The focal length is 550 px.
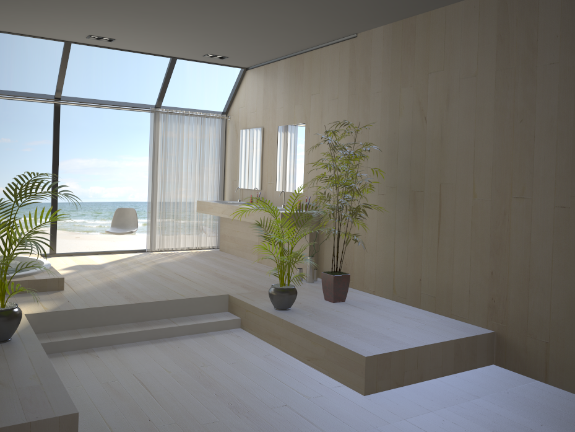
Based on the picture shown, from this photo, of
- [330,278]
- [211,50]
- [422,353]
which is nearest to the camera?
[422,353]

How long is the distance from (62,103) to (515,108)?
225 inches

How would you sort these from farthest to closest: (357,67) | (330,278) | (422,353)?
(357,67) > (330,278) > (422,353)

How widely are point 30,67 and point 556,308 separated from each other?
16384mm

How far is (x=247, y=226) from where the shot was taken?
7702 mm

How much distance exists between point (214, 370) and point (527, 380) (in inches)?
91.1

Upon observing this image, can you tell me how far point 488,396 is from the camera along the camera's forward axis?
3823 mm

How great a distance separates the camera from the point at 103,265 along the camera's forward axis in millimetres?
6860

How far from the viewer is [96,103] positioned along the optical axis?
7.49 metres

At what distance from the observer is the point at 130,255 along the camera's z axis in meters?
7.72

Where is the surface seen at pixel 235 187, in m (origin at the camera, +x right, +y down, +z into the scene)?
(-0.79, -0.43, 8.31)

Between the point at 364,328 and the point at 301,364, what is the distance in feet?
1.90

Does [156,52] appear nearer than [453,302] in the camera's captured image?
No

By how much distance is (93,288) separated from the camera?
5542 millimetres

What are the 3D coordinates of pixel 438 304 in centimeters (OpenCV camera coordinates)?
(135, 78, 496)

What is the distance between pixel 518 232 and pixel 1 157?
1570cm

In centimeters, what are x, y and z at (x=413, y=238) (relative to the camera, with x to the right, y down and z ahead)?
(119, 21, 520)

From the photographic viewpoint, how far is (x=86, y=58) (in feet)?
55.4

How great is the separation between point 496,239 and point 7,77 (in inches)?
621

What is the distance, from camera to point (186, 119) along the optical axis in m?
8.12

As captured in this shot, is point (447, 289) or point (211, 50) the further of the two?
point (211, 50)

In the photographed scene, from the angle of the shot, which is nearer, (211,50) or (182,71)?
(211,50)

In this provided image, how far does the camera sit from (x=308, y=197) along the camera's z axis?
6.66 meters
